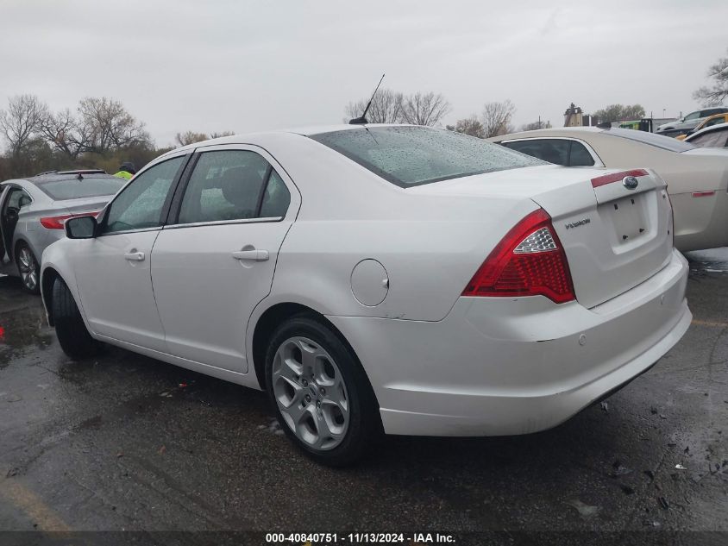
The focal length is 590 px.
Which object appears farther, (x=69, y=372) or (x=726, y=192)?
(x=726, y=192)

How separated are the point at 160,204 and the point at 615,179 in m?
2.67

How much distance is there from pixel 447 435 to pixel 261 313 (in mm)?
1103

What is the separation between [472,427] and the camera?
2.35 meters

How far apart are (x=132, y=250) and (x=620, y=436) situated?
306cm

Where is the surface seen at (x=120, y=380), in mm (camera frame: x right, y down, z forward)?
(-1794, 794, 4349)

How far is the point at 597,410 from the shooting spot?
3304 millimetres

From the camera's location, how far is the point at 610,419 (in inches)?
125

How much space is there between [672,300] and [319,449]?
182 centimetres

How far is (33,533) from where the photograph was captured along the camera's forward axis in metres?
2.54

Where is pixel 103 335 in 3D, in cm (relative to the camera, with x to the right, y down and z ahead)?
(-191, 46, 435)

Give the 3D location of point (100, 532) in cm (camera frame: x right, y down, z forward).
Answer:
(-112, 110, 250)

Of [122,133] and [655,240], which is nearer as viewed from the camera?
[655,240]

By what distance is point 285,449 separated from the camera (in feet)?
10.3

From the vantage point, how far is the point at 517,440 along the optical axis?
9.97ft

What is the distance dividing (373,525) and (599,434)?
1.33 meters

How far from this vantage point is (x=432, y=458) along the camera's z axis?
2.91m

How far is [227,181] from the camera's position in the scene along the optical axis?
3360mm

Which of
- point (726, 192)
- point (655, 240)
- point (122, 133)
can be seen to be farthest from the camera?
point (122, 133)

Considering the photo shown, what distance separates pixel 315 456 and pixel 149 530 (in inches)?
31.3

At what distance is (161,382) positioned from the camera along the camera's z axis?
4.27 metres

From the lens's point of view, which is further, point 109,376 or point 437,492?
point 109,376

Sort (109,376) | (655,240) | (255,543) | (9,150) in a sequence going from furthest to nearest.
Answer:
(9,150)
(109,376)
(655,240)
(255,543)
